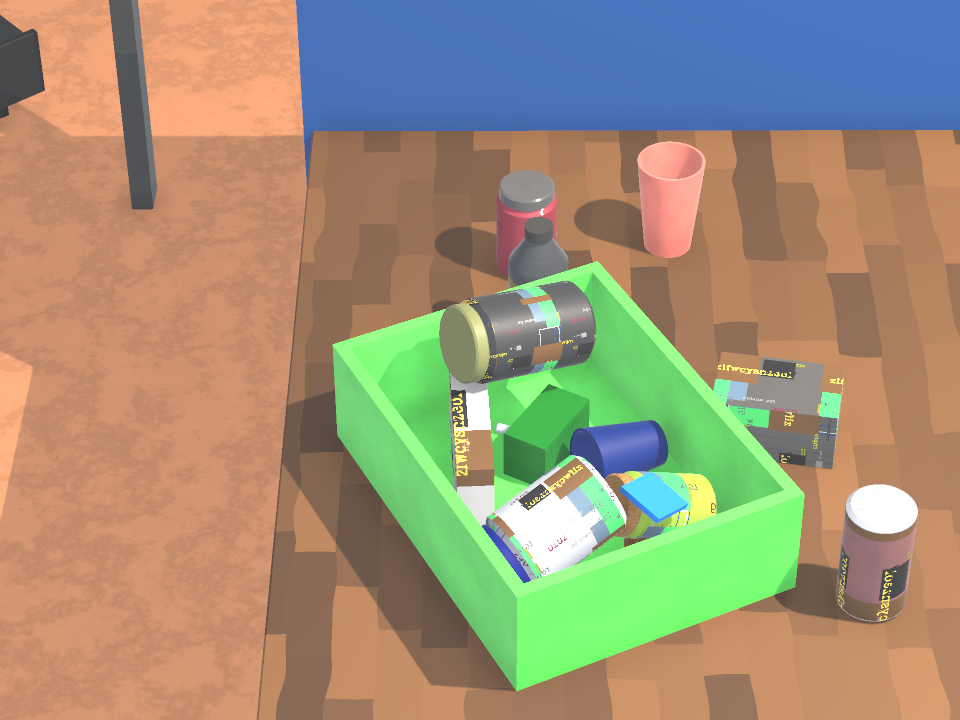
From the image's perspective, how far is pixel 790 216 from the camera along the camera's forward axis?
2.946 metres

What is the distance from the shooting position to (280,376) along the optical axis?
3.671 m

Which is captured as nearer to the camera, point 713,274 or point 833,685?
point 833,685

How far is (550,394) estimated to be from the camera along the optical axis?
262.0 cm

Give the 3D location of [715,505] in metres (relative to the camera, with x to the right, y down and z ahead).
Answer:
(0.226, 0.140, 2.492)

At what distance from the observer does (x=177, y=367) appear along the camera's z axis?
3.688 m

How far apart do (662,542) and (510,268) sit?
45.3 centimetres

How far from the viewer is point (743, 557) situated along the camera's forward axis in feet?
7.947

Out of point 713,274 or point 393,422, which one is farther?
point 713,274

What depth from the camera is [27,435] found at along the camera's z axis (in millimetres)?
3576

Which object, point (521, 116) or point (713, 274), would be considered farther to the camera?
point (521, 116)

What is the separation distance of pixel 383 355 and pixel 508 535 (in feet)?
0.983

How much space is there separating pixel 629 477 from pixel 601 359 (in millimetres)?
278

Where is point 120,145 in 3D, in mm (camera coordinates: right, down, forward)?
(-569, -340, 4114)

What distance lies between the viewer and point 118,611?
3312mm

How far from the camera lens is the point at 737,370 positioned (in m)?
2.628

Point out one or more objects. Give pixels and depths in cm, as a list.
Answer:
- block [543, 433]: 257.4 cm
- tile [653, 497]: 243.7 cm

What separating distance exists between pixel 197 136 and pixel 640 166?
1453 millimetres
